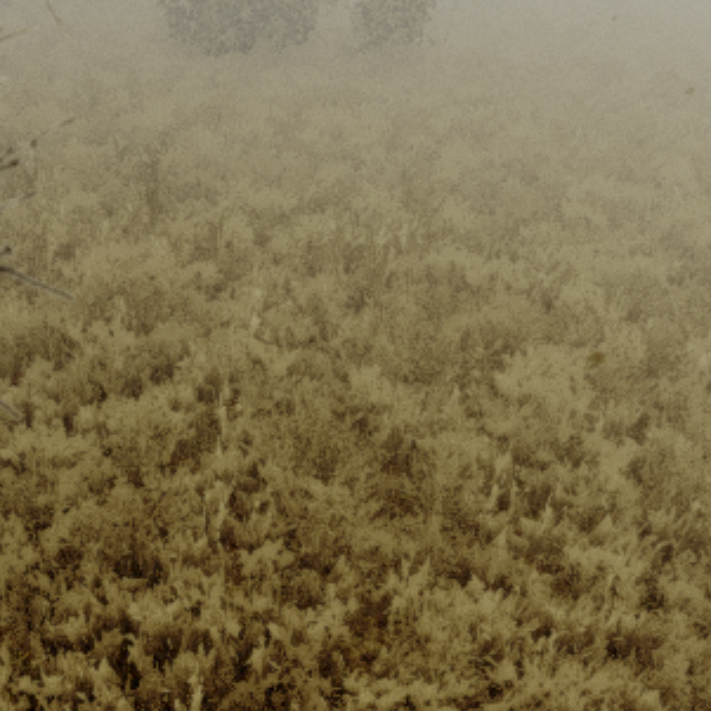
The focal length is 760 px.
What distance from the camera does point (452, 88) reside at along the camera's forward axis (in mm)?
15503

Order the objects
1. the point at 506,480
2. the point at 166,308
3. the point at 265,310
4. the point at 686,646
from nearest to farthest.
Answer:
the point at 686,646, the point at 506,480, the point at 166,308, the point at 265,310

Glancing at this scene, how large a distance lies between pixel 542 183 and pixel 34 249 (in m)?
6.61

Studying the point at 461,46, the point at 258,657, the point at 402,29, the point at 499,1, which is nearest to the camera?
the point at 258,657

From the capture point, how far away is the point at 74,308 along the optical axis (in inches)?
253

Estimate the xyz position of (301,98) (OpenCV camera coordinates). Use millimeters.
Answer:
(-1142, -4522, 14804)

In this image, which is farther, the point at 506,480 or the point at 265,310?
the point at 265,310

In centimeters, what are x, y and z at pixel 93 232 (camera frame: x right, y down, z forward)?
(-291, -133, 827)

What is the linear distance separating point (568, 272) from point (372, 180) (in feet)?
10.9

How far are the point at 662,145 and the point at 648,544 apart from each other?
34.3ft

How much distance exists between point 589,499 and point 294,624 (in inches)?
92.1

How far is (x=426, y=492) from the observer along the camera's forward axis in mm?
5065

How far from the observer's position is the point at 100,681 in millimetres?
3286

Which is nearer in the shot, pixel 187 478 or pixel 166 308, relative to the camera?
pixel 187 478

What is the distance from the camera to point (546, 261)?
27.3 ft

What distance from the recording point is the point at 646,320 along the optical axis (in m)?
8.21

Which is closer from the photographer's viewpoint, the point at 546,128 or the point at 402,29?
the point at 546,128

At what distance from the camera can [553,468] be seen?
5.46m

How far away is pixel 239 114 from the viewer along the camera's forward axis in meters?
14.1

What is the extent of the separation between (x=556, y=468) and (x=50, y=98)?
12100mm

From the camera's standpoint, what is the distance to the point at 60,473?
14.7 feet

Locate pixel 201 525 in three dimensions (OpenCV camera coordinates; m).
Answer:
(-0.98, 1.09, 4.64)

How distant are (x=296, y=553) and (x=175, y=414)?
1.42 m
